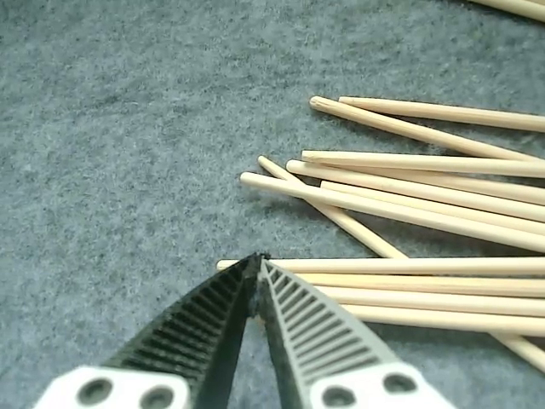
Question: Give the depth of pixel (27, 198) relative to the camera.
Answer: 202 millimeters

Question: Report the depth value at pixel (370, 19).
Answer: 178 millimeters

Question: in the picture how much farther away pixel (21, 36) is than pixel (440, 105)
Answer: 86 millimeters

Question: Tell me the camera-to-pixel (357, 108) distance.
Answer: 162 millimeters

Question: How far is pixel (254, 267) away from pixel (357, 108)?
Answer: 81 millimeters

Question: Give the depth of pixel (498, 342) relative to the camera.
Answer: 129 millimeters

